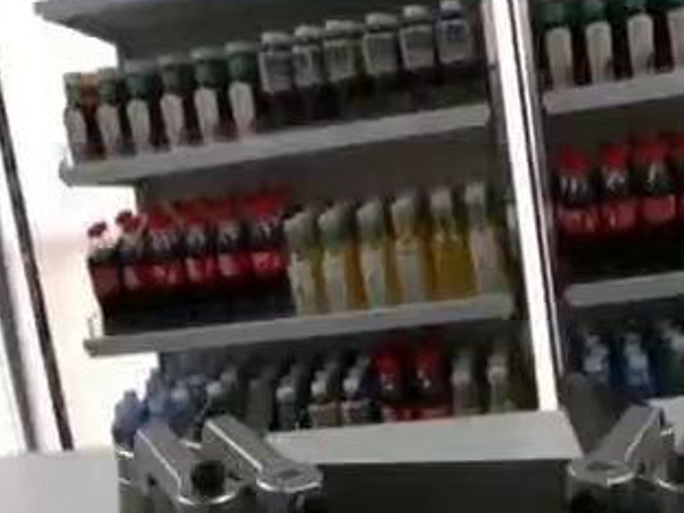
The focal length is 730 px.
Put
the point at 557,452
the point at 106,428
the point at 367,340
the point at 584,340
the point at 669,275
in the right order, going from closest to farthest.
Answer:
the point at 557,452, the point at 669,275, the point at 584,340, the point at 367,340, the point at 106,428

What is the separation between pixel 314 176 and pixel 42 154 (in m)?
0.971

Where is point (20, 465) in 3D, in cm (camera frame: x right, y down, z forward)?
(-30.2, 19.8, 71.4)

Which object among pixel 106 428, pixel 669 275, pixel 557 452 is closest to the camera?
pixel 557 452

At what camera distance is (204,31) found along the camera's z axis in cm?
173.9

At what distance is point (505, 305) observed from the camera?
133.8cm

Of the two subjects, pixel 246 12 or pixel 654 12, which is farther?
pixel 246 12

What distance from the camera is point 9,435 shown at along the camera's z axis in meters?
2.454

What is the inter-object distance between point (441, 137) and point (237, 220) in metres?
0.511

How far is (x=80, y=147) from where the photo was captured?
61.40 inches

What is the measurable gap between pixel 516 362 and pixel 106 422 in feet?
4.681

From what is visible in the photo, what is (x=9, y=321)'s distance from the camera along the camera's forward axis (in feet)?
7.659

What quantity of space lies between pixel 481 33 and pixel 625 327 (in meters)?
0.668

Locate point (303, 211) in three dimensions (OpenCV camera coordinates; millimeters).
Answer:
(-77, -94, 1531)

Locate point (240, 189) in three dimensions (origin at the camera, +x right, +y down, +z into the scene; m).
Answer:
(-0.241, -0.161, 1.778)

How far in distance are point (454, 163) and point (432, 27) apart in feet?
1.279

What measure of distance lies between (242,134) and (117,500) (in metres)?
0.976

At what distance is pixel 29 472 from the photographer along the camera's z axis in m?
0.696

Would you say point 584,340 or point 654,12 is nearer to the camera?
point 654,12

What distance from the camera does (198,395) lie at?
154.1 cm

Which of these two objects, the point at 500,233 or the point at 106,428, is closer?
the point at 500,233

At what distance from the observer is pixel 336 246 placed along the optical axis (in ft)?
4.692

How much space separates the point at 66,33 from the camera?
2.157m
